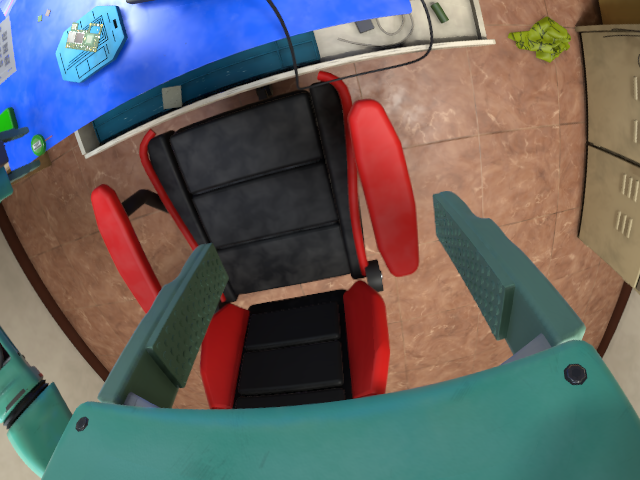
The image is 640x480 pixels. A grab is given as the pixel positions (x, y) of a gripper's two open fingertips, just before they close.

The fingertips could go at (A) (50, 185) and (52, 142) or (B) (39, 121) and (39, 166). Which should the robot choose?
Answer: B

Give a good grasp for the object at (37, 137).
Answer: [[36, 127], [43, 161]]

